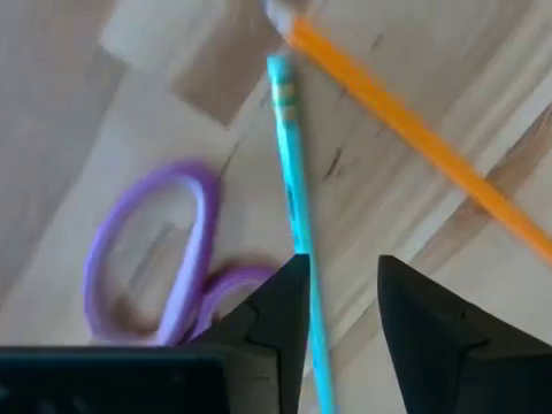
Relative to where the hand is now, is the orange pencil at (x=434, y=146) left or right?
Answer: right
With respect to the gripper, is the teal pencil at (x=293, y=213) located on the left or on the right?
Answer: left
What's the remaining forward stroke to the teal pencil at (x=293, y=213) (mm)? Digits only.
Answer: 29
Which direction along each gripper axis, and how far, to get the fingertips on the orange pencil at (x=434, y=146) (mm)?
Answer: 32 right / 32 up / 36 forward
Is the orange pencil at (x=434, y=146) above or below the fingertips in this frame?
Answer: above
